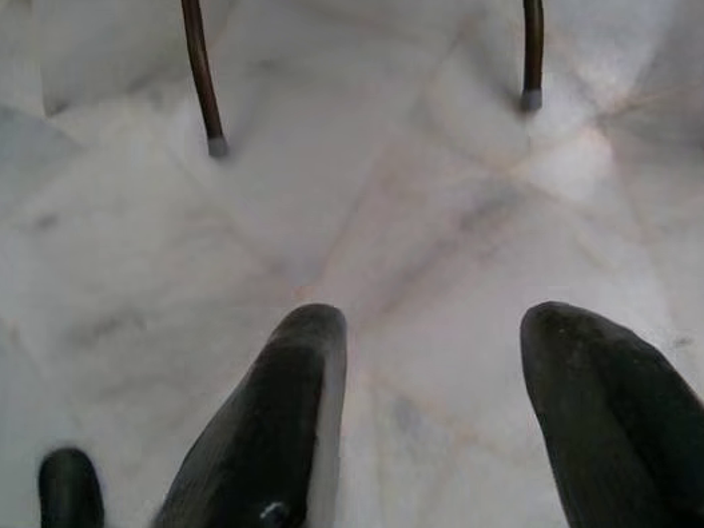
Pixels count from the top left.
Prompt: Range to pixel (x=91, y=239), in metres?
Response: Approximately 0.708 metres

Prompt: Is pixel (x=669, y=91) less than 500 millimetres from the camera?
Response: No

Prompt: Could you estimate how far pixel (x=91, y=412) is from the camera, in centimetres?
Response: Approximately 68.1 centimetres

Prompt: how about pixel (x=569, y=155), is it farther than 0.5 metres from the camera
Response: Yes

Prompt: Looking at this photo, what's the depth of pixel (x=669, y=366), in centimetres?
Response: Approximately 7.0 centimetres

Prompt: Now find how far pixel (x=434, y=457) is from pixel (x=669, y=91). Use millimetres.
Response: Approximately 564 millimetres

